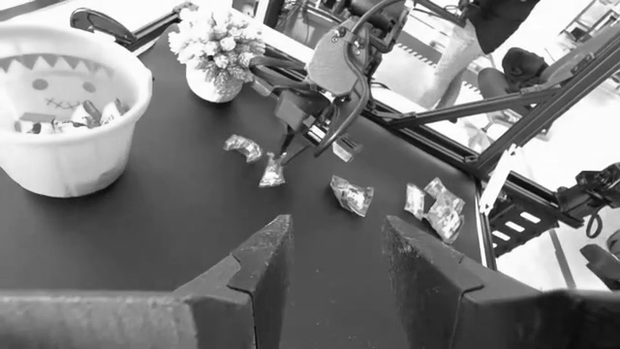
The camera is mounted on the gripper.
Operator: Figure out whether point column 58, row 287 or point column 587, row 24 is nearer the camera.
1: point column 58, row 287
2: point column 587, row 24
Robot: 1
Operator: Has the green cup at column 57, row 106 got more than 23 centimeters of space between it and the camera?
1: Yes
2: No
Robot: 1
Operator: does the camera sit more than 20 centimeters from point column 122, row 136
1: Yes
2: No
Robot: 1
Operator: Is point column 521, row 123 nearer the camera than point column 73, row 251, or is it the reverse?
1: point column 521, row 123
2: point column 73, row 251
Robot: 2
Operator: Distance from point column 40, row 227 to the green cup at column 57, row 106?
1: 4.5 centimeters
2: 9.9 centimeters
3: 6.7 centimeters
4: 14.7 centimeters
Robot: 4
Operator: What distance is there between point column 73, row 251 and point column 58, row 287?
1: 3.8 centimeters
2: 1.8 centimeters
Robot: 1
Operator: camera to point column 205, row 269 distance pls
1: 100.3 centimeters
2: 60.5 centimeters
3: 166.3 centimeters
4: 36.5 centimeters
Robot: 4
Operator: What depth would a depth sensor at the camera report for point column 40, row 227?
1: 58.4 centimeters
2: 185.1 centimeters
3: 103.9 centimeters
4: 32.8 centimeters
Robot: 4
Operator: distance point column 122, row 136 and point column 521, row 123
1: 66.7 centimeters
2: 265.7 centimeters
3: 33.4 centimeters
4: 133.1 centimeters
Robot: 1
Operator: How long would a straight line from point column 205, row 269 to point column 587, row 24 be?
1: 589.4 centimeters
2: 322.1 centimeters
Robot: 1
